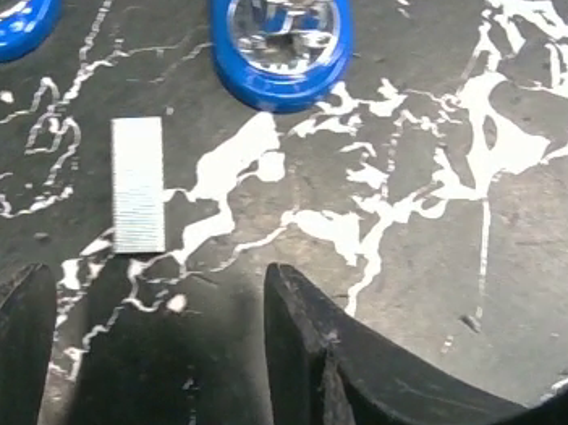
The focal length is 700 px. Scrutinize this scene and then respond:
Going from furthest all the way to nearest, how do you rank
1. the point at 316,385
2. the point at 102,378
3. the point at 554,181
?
the point at 554,181
the point at 102,378
the point at 316,385

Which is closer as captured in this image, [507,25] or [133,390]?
[133,390]

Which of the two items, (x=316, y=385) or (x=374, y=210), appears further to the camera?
(x=374, y=210)

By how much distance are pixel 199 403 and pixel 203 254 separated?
0.038m

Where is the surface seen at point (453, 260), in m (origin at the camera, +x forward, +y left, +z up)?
(0.189, -0.043, -0.012)

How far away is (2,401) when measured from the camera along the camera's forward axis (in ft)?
0.342

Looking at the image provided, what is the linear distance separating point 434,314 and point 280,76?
0.073 m

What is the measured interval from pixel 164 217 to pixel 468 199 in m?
0.080

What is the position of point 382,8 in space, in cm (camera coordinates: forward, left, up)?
(19.7, -2.7, 5.6)

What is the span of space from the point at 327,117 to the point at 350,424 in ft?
0.415

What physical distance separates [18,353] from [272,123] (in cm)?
9.8

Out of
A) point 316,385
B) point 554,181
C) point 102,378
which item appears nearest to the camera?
point 316,385

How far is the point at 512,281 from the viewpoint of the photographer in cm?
19.0

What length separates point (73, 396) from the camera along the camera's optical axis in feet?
0.568

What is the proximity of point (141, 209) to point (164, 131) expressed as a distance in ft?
0.077

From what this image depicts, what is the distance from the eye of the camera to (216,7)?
184 mm

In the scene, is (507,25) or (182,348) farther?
(507,25)

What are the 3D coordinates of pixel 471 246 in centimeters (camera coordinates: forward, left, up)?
(19.0, -4.8, -0.9)

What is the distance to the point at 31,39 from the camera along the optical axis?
0.592 ft

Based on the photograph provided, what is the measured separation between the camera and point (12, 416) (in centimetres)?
11.1

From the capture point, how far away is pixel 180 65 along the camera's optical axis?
7.41 inches

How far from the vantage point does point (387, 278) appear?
0.187m

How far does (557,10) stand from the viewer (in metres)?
0.203
